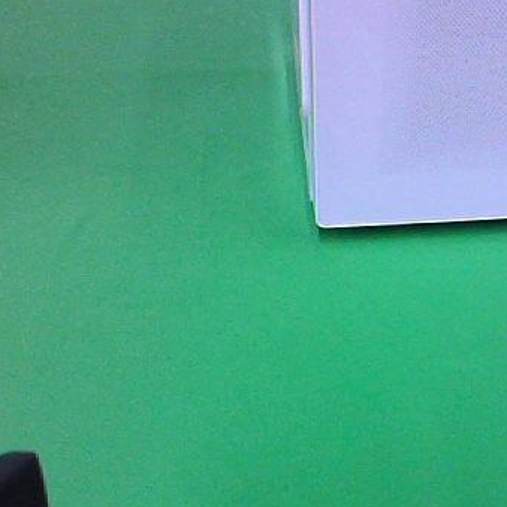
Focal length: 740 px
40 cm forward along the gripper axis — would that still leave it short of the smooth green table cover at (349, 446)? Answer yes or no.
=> No
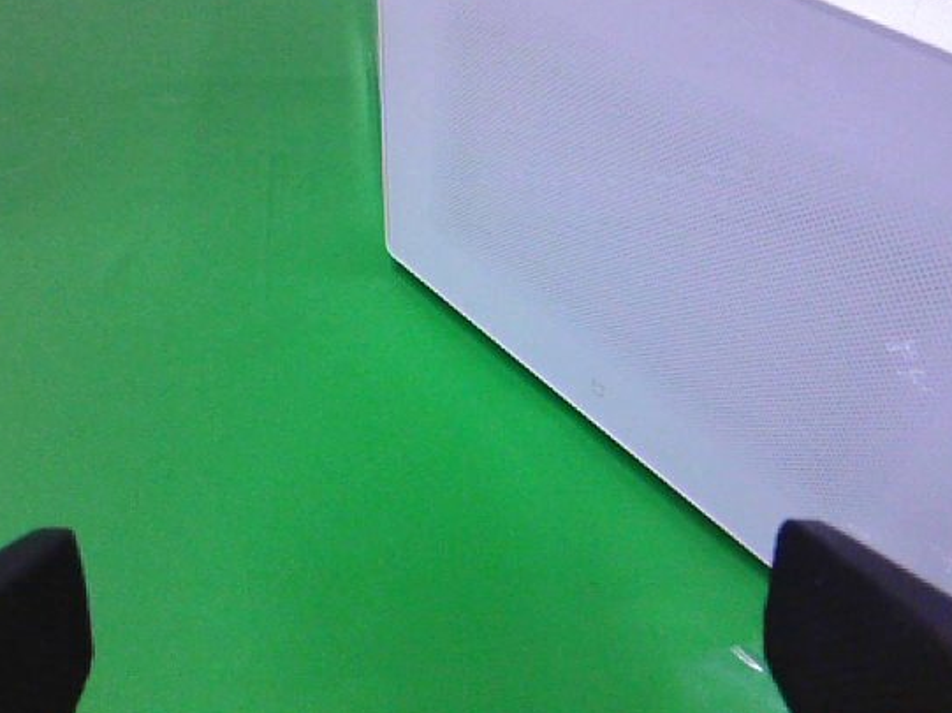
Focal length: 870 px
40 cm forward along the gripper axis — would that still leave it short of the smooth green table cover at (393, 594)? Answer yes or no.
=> No
